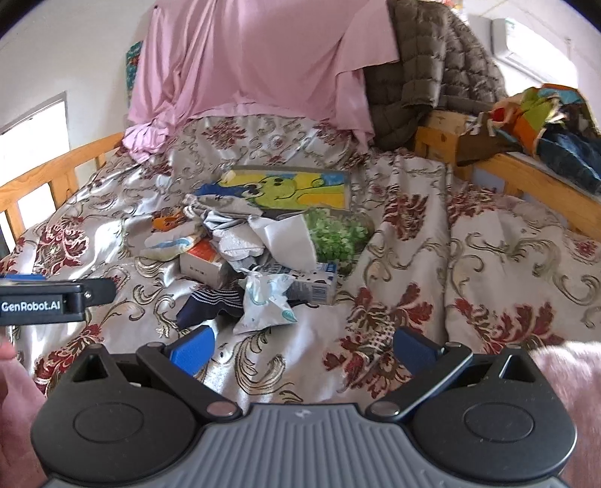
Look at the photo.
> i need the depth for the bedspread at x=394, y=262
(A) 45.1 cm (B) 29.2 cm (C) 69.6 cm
(A) 45.1 cm
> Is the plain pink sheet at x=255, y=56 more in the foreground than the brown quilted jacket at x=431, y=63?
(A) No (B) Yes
(A) No
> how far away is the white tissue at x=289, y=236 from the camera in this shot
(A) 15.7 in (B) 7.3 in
(A) 15.7 in
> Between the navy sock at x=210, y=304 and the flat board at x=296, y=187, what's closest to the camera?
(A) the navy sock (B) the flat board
(A) the navy sock
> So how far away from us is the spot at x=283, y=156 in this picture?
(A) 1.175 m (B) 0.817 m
(B) 0.817 m
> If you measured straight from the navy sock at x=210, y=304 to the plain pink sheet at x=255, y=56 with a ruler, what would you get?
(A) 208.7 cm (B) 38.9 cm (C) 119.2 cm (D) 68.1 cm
(C) 119.2 cm
